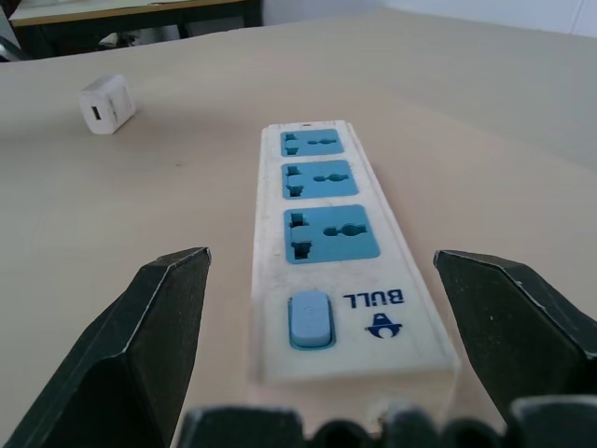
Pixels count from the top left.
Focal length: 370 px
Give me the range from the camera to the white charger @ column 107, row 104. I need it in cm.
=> around 30.4 cm
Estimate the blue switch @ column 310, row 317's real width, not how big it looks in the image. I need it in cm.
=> around 1.2 cm
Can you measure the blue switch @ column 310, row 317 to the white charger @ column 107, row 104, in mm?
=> around 286 mm
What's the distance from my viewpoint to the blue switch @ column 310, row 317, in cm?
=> around 10.4 cm
